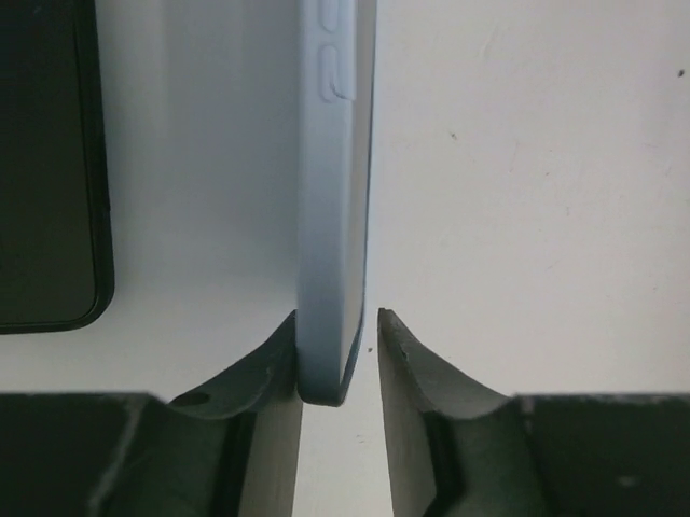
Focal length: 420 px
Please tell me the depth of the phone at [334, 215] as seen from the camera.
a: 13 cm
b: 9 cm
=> b
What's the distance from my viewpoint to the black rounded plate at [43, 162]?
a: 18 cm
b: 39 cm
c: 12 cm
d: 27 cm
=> c
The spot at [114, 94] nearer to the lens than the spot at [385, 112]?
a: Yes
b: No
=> a
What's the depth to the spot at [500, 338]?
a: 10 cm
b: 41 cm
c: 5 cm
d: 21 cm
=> d
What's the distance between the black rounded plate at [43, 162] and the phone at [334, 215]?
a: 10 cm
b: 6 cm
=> a
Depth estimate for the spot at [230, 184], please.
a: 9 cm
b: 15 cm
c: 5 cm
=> b
